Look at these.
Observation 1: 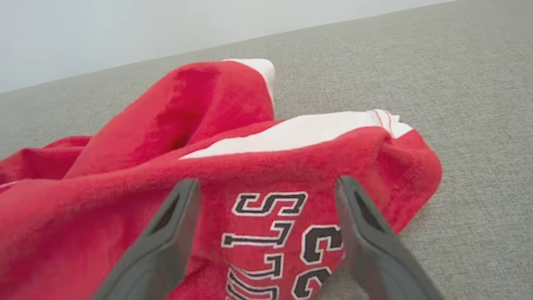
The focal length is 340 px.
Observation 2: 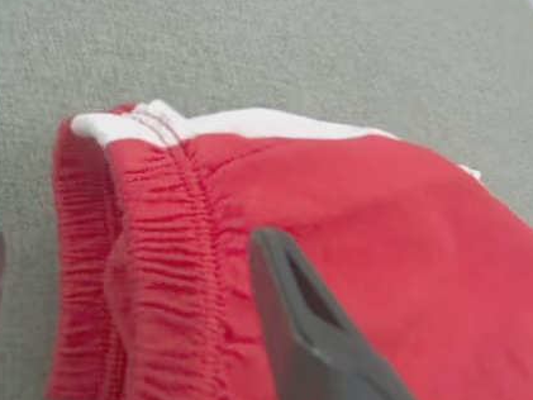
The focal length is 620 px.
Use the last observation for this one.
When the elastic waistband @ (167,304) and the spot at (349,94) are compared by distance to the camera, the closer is the elastic waistband @ (167,304).
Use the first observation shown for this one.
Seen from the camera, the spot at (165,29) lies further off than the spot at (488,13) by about 27.4 cm.
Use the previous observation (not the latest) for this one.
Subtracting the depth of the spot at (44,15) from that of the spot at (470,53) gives -34.4 cm.
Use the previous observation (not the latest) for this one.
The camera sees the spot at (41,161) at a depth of 20.0 cm.
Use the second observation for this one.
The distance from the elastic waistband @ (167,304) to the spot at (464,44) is 41.4 cm.
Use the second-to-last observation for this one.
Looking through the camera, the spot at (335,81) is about 28.8 cm away.
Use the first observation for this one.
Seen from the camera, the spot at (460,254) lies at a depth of 15.4 cm.
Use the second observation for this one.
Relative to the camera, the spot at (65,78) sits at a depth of 20.2 cm.
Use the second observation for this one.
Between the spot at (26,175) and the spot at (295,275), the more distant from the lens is the spot at (26,175).
